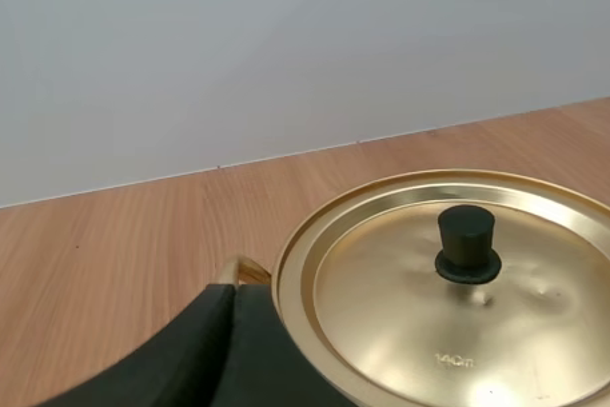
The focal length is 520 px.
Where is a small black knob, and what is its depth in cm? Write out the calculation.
Position in the image: (469, 244)
Endpoints: (468, 204), (468, 283)
Apparent size = 283 - 204 = 79 px
Real size ~ 3.2 cm
Distance from the camera = focal length * real size / apparent size = 520 * 3.2 / 79 = 21.1 cm
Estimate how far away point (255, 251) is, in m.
0.37
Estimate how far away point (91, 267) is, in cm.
37.9
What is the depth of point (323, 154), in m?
0.49
